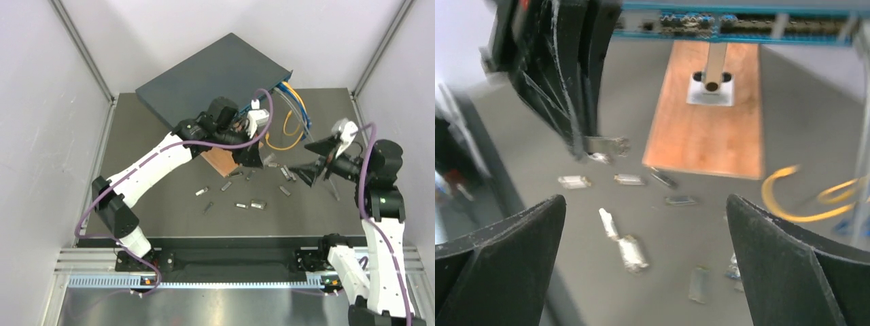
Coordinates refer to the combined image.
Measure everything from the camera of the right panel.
1. What distance along the pointing axis separates the jaws from the wooden board seen at column 707, row 130? Tell me briefly.
Looks like 33.0 cm.
2. Side offset from my fingertips to the wooden board seen at column 707, row 130? Tell me briefly.
Probably 11.8 cm right.
